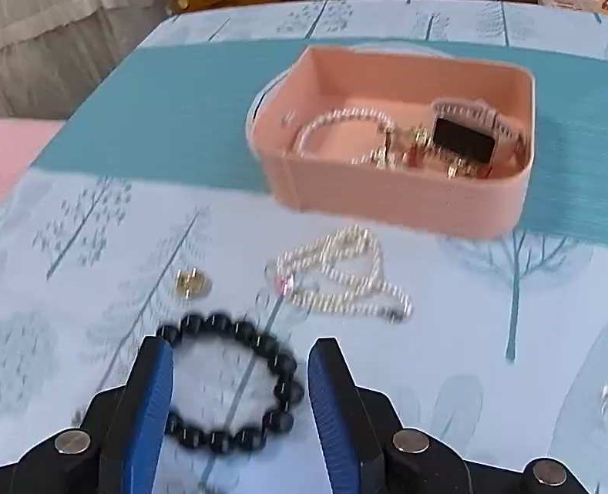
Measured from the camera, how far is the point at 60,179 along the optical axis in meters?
0.399

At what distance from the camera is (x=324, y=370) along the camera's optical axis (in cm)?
10.6

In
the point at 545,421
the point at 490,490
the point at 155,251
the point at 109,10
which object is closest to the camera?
the point at 490,490

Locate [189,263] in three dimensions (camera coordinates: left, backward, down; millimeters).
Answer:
(75, -302, 11)

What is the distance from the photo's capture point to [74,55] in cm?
125.8

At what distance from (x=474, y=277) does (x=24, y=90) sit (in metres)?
1.733

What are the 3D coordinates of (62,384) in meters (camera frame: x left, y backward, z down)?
(0.148, -0.257, 0.088)

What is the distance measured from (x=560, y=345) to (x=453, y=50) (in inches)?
11.90

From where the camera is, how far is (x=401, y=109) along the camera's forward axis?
0.359m

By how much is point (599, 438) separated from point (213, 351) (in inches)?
8.32

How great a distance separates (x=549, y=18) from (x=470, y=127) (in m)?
0.281

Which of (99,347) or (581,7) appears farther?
(581,7)

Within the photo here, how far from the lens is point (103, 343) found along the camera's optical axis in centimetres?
27.3

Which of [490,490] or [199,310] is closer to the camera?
[490,490]

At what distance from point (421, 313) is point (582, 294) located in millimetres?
96

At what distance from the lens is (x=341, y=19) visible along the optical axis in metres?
0.486

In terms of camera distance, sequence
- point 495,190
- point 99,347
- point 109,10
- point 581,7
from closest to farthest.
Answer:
point 495,190
point 99,347
point 581,7
point 109,10

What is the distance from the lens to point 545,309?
0.232 m

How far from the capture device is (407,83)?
1.136 ft

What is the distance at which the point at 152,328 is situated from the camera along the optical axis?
0.273m

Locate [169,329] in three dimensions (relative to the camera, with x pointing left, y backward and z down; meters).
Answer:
(0.075, -0.256, 0.047)

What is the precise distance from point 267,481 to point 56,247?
0.823 feet

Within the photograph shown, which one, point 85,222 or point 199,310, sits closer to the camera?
point 199,310
